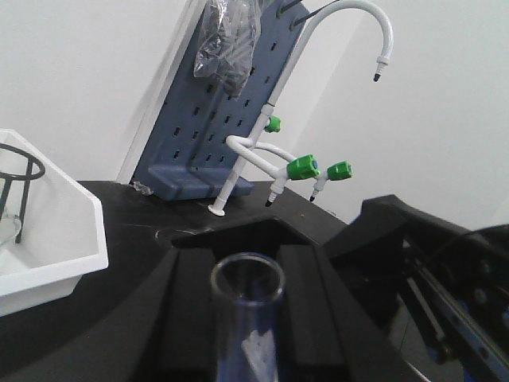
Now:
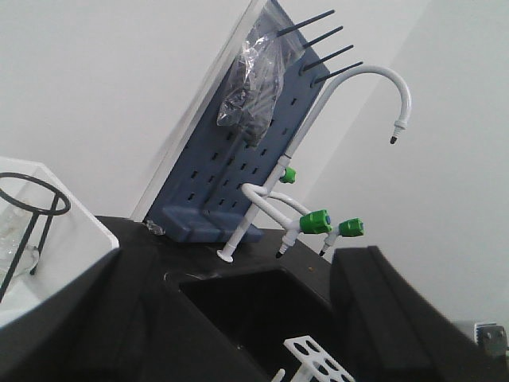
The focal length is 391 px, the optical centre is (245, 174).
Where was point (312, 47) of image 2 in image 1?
out of view
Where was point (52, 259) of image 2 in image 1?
[36, 226]
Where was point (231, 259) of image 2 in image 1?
[222, 213]
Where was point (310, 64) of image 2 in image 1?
[287, 4]
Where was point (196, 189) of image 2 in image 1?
[181, 146]
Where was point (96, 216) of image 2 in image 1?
[78, 181]
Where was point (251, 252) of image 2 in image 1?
[243, 205]
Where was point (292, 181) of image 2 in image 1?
[277, 129]
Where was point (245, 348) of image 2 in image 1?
[245, 295]
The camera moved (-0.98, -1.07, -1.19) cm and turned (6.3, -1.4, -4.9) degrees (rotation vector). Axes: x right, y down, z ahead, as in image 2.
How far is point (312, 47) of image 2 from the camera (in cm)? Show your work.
In image 1: out of view, so can't triangulate
Depth by eye ≈ 99.5 cm
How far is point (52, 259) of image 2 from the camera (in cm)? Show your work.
In image 1: (36, 226)
Lens distortion: small
Without the rotation = (36, 226) rotated by (-6.3, 1.4, 4.9) degrees = (39, 252)
Shift in x = 39 − 52 = -13 px
Pixels from centre = 39 − 245 = -206 px
Depth = (focal length × move right − pixels from centre × move ahead) / shift = (391 × (-0.98) − (-206) × (-1.19)) / (-13) = (-383.18 − 245.14) / (-13) = -628.32 / (-13) = 48.3 cm
